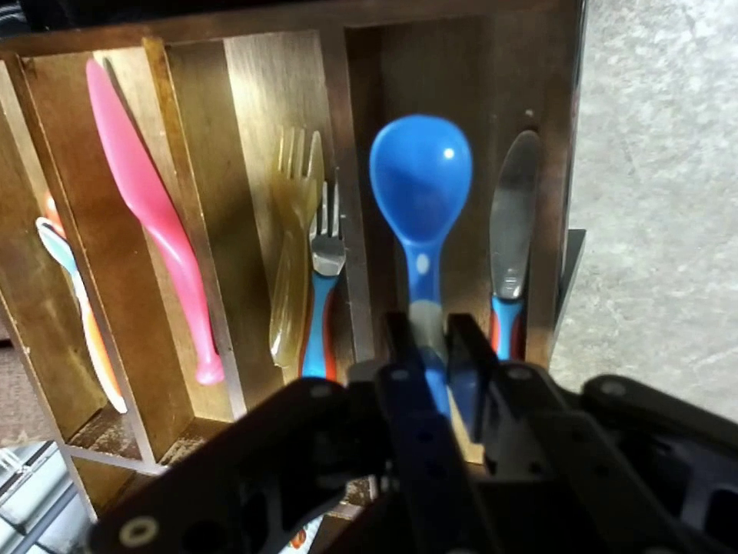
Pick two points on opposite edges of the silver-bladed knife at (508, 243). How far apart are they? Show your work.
True span ≈ 1.5 cm
Edge pixels: (490, 242), (530, 245)
Span in the image = √((530 − 490)² + (245 − 242)²) = 40 px
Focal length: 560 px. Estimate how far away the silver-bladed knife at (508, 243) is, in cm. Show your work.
Distance = focal length × true span / span in the image = 560 × 1.5 / 40 = 21.0 cm
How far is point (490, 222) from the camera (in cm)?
22.7
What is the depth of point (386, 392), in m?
0.121
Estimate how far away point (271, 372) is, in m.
0.306
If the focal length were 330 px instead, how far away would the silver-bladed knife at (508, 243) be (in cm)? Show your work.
Distance = focal length × true span / span in the image = 330 × 1.5 / 40 = 12.4 cm
